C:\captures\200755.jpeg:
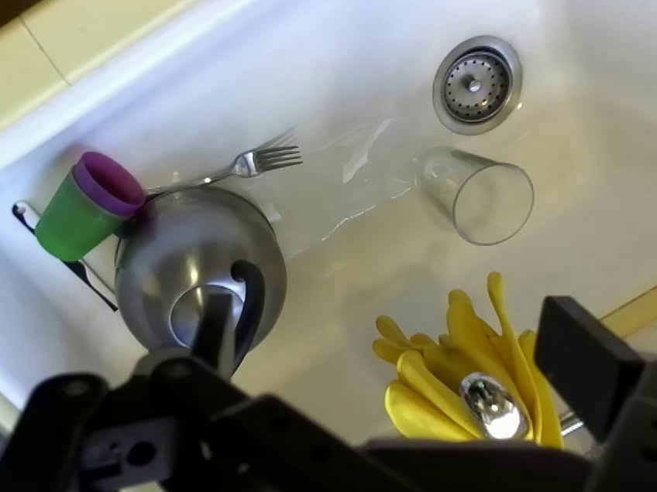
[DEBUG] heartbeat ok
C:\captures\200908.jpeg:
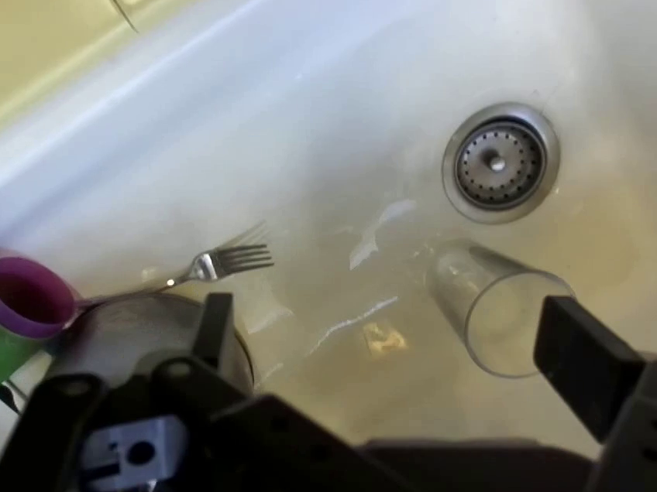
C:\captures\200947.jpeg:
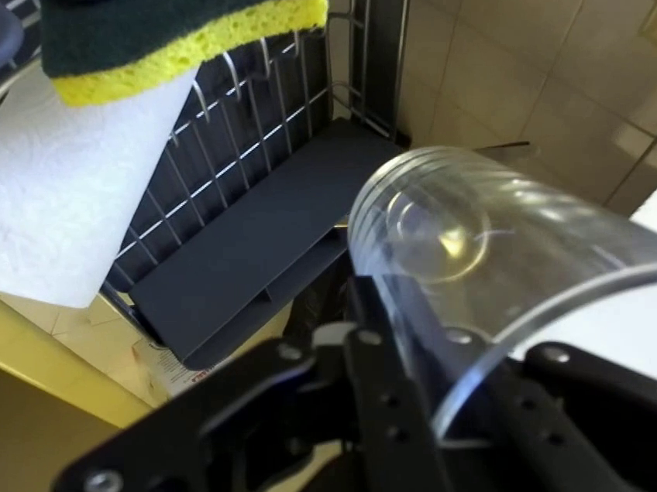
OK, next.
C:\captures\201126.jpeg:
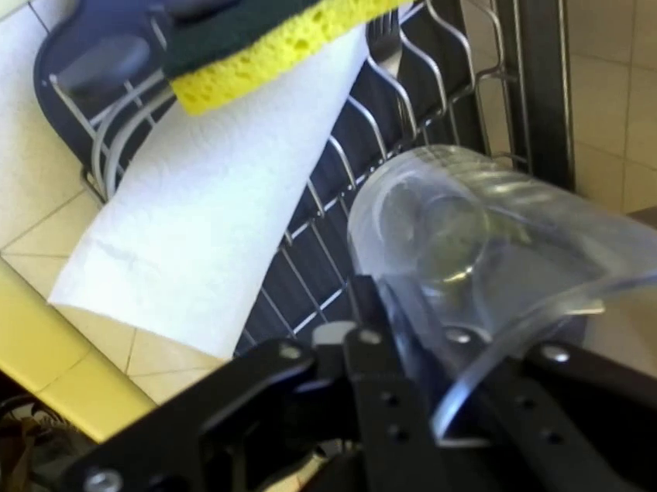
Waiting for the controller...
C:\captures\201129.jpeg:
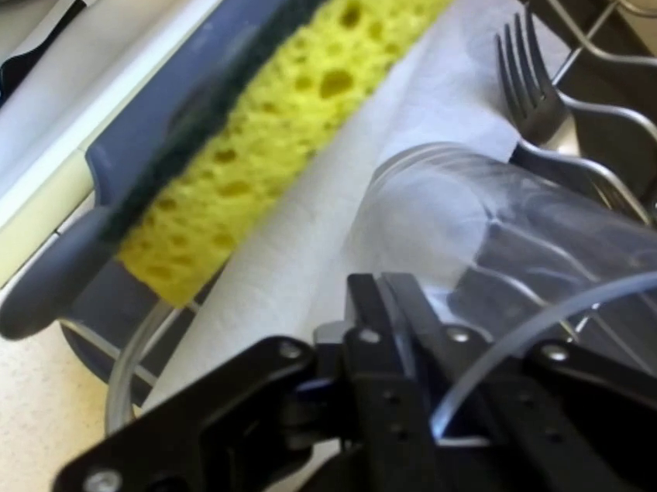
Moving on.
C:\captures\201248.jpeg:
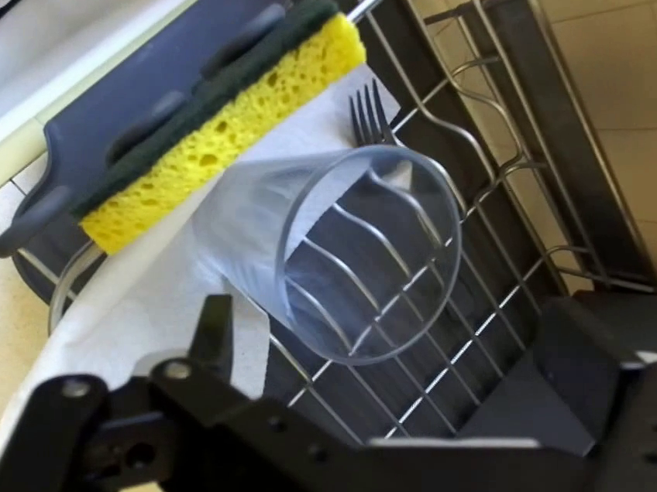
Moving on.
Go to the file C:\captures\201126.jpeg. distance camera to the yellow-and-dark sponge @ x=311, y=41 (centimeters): 21.4
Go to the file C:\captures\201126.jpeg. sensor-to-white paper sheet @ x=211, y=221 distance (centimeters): 24.9
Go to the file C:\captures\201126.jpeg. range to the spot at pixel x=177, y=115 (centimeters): 26.4
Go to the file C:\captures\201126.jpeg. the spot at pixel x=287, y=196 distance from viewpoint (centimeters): 28.4
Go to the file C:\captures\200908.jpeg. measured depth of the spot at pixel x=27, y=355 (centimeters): 45.2
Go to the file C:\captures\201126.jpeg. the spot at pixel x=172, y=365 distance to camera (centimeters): 48.6
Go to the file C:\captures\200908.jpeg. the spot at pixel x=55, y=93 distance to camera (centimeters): 29.3
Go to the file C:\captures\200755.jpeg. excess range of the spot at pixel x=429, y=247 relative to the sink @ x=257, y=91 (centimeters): 13.4
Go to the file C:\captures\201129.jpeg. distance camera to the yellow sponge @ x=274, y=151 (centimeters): 9.3
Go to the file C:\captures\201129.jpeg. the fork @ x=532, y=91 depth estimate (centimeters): 26.9
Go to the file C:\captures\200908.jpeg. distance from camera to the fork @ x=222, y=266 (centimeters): 51.1
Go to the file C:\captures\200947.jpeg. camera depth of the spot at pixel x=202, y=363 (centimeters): 50.3
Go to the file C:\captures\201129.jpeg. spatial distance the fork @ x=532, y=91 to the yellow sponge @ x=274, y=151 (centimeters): 21.0
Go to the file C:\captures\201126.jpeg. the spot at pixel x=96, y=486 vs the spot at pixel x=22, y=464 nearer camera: spot at pixel x=96, y=486
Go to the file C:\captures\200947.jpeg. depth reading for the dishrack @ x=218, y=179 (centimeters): 54.8
